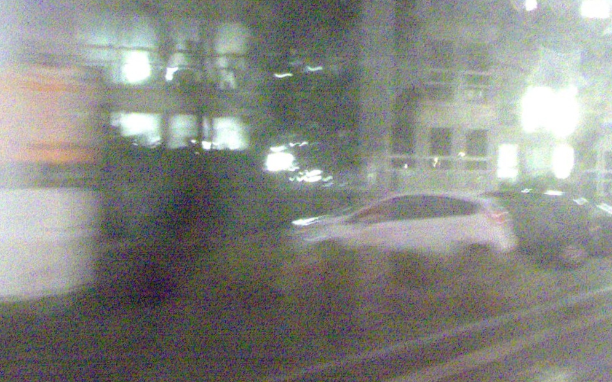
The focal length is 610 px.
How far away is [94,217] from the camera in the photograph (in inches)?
447

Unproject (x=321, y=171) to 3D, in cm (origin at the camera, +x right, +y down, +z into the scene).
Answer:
(39, -51, 1644)

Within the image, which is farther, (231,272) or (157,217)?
(157,217)

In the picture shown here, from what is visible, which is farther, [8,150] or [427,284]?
[427,284]

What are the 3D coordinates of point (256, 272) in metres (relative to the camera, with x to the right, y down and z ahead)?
(-0.64, 0.99, 7.73)

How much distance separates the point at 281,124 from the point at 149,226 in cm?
444

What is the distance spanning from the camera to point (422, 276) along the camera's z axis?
7.95 m

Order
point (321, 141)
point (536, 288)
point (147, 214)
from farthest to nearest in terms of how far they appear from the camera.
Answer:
point (321, 141)
point (147, 214)
point (536, 288)

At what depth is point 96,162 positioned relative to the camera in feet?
38.5

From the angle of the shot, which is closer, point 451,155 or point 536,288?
point 536,288

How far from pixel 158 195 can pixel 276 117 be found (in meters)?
4.48

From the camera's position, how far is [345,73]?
16.2 m

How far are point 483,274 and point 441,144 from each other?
2454 centimetres

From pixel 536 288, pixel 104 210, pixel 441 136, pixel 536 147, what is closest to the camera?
pixel 536 288

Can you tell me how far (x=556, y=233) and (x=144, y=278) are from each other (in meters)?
8.65

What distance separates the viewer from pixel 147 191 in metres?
12.4

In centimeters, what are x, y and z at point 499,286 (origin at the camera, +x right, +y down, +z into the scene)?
(247, 119, 822)

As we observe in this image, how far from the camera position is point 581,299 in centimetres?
913

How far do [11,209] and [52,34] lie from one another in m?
1.67

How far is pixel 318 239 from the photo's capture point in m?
10.3

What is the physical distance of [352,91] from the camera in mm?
14778

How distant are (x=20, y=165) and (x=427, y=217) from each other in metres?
6.86

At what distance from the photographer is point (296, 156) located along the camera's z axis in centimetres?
1490
